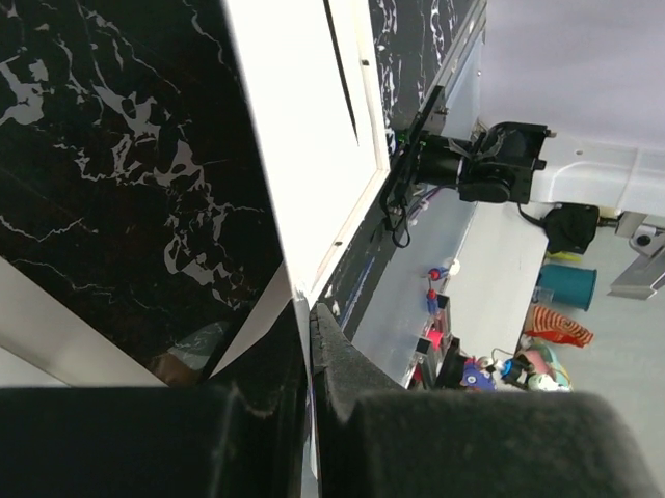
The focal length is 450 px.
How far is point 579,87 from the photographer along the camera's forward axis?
0.724m

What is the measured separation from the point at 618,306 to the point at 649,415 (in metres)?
0.611

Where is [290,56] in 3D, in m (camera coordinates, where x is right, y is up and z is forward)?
(-0.026, 0.119, 0.277)

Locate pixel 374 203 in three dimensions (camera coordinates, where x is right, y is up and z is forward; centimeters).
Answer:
(4.6, 5.0, 50.6)

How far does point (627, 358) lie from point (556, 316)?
0.400 m

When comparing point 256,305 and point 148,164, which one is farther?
point 256,305

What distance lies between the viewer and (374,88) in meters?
0.388

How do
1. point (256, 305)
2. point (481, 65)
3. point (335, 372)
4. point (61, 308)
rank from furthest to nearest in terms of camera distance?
point (481, 65) → point (256, 305) → point (61, 308) → point (335, 372)

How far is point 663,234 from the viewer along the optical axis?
0.927 m

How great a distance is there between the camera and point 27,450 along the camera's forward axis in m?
0.030

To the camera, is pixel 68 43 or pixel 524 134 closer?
pixel 68 43

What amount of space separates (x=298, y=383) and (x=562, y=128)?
33.75 inches

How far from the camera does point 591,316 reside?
103.55 inches

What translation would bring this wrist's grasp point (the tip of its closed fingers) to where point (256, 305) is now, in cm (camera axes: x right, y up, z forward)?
(-4.9, -2.3, 18.3)

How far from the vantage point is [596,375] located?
2454mm

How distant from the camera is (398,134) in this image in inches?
20.36

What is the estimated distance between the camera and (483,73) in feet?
2.564

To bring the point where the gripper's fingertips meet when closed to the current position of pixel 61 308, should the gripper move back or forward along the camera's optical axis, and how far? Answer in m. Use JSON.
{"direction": "forward", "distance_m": 0.045}

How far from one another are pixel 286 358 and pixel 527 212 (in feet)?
10.103

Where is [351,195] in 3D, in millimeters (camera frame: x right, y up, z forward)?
(17, 49, 418)

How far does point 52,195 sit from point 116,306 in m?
0.068

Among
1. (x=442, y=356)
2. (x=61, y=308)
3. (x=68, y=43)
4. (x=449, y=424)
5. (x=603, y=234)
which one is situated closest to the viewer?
(x=449, y=424)

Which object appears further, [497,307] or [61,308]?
[497,307]

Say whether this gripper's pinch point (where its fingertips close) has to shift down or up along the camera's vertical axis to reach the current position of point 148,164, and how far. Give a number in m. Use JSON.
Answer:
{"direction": "up", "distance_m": 0.061}

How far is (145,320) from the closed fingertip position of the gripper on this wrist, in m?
0.135

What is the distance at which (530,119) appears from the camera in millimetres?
818

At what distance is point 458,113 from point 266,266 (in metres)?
0.512
